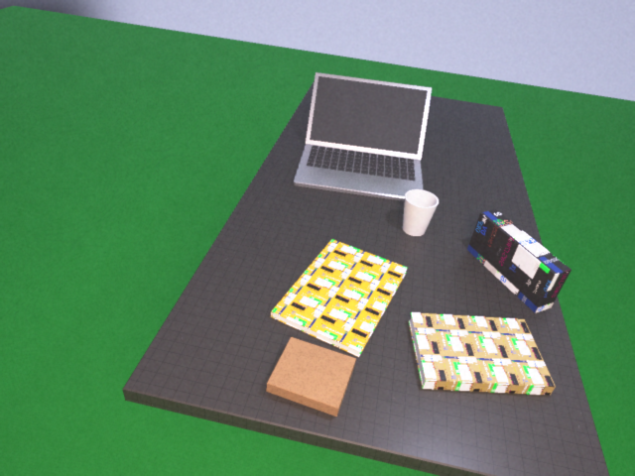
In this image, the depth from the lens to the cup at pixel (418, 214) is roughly 0.95 m.
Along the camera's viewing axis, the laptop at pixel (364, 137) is 1.25 m out.
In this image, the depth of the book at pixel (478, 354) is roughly 0.73 m.
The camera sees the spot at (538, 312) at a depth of 0.84 m.
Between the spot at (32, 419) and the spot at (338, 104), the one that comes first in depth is the spot at (338, 104).
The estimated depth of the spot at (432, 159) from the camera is 1.27 m.
